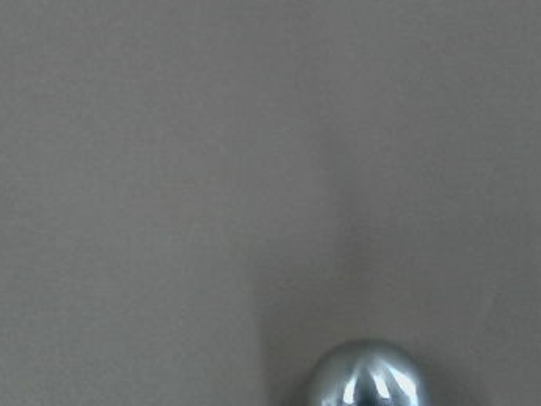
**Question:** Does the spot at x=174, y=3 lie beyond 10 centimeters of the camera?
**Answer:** yes

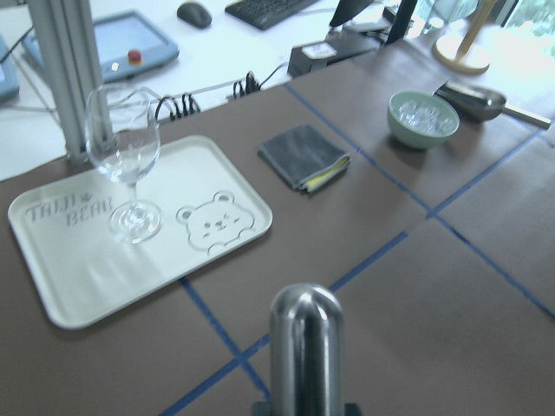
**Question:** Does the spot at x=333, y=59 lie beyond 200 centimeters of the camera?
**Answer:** no

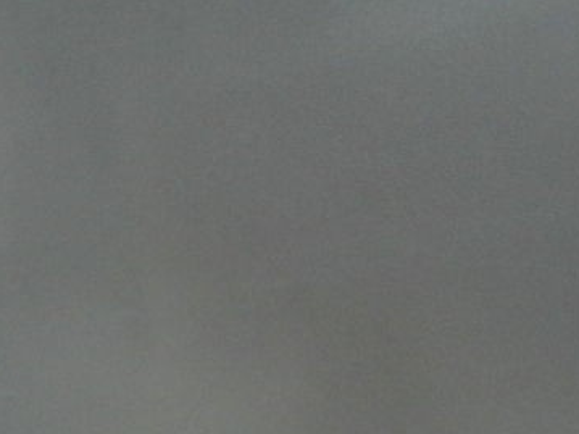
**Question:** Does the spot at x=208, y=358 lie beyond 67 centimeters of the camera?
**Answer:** no

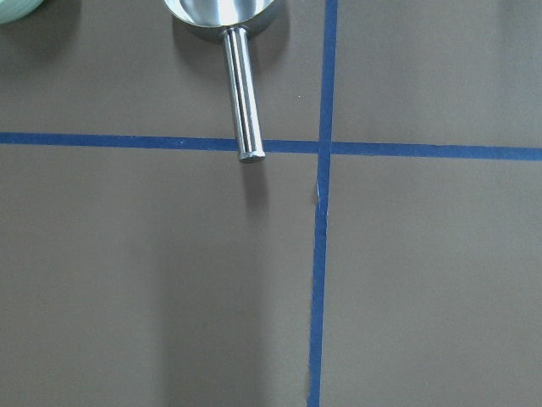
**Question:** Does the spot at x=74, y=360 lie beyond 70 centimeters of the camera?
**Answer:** no

